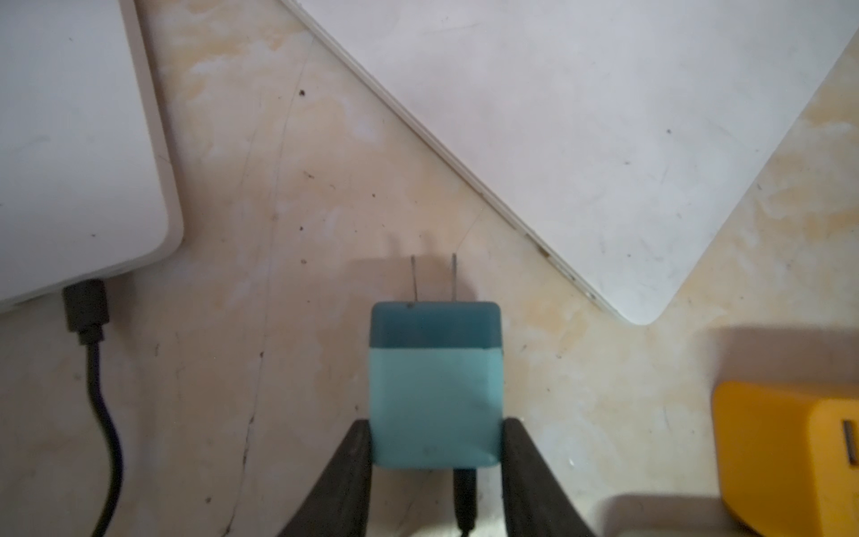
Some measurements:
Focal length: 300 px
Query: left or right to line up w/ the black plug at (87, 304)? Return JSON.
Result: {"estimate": "left"}
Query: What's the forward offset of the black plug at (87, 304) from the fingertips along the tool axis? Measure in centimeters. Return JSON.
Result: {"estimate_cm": 2.1}
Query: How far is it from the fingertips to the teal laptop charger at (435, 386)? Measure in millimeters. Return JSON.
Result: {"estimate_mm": 19}
